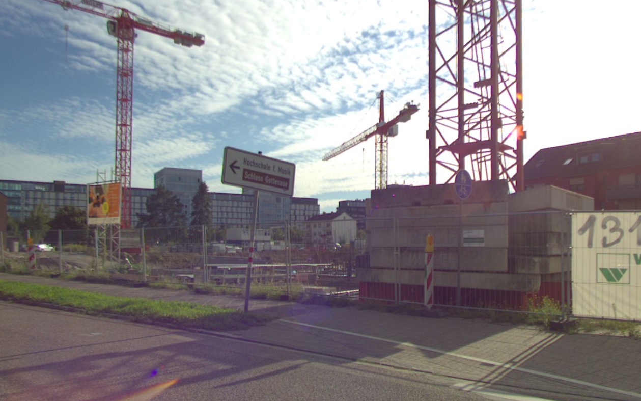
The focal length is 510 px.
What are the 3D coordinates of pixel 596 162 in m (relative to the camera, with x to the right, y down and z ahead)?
(29.71, -3.99, 54.00)

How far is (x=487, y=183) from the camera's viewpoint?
38.1ft

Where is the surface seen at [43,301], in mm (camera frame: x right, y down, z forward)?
(-7367, 2621, 13621)

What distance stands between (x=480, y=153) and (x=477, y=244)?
6.47m

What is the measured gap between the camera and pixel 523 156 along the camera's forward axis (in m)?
14.7

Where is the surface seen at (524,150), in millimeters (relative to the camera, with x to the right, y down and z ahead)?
(5965, -1427, 14793)

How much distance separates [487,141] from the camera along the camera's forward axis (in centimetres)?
1362

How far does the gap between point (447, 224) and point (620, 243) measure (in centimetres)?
443

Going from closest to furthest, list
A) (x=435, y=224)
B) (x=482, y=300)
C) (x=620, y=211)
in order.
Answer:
(x=620, y=211) → (x=435, y=224) → (x=482, y=300)

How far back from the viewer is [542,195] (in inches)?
457

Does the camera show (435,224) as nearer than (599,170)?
Yes

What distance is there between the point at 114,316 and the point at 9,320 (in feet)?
6.78

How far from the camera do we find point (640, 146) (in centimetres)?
5046

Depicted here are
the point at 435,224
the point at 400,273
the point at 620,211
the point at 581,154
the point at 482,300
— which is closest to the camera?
the point at 620,211

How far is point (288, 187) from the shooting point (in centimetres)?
1075

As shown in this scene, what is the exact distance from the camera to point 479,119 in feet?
45.1

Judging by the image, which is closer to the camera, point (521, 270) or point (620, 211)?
point (620, 211)

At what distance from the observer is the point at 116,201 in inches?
967

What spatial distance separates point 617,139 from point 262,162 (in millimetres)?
58261

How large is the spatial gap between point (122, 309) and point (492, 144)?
32.5ft

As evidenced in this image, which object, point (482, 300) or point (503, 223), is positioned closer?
point (503, 223)

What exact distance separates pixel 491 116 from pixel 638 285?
6351 millimetres

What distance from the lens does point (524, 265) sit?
436 inches
